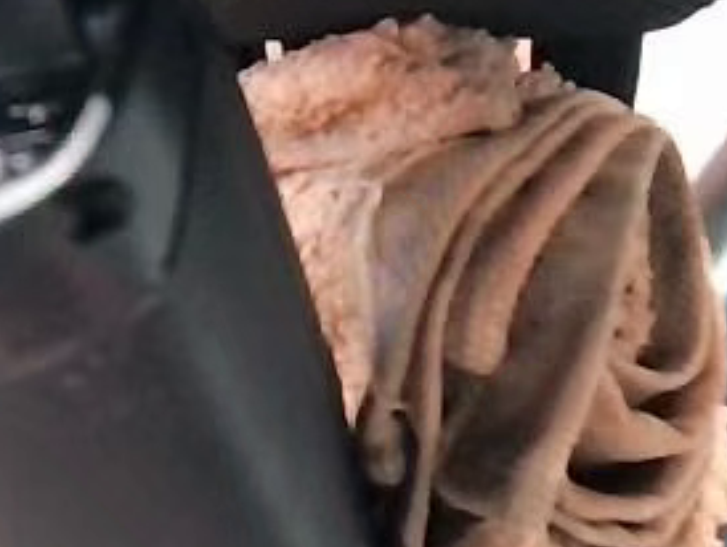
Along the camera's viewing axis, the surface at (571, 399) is 3.1 inches out.
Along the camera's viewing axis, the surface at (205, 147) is 2.5 inches out.
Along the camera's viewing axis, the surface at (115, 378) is 2.4 inches out.
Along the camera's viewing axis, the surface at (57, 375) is 2.4 inches out.
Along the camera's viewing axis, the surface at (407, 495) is 3.2 inches out.
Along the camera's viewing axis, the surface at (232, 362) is 2.6 inches out.
